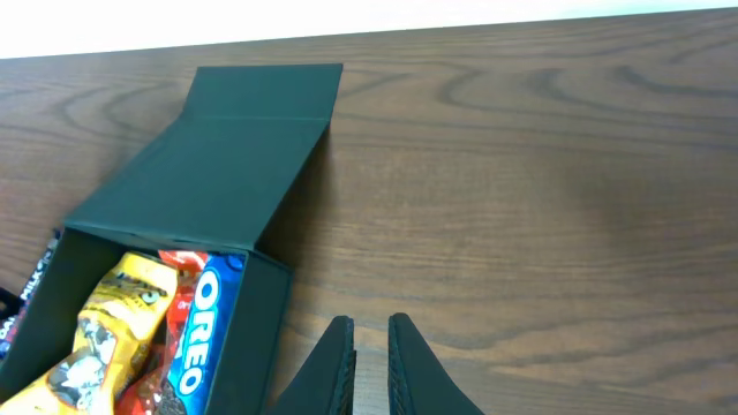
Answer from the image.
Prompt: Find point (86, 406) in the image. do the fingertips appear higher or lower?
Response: higher

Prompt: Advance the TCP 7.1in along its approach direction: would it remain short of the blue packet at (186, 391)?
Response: no

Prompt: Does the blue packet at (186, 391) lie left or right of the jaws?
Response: left

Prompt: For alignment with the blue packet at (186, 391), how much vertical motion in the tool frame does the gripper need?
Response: 6.1in down

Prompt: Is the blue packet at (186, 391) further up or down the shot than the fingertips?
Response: down

